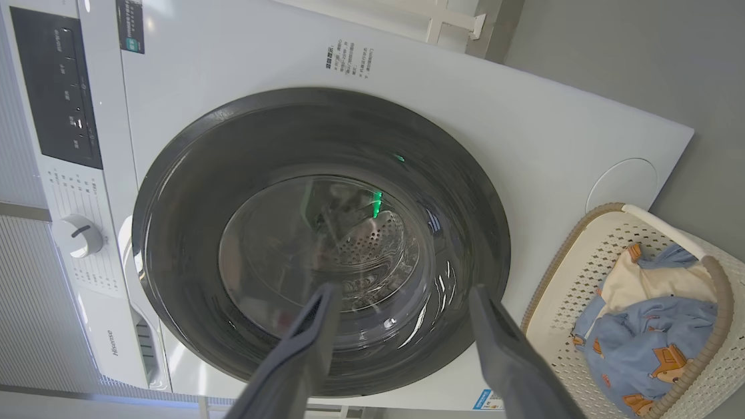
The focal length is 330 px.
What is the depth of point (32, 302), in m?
1.172
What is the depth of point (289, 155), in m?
0.353
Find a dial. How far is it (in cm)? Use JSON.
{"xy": [76, 234], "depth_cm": 38.9}
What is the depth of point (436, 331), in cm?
50.0
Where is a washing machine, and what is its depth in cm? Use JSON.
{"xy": [284, 152], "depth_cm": 35.0}
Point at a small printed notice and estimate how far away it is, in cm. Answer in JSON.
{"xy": [349, 55], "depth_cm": 33.7}
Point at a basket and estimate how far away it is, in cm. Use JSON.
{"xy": [616, 225], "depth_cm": 43.1}
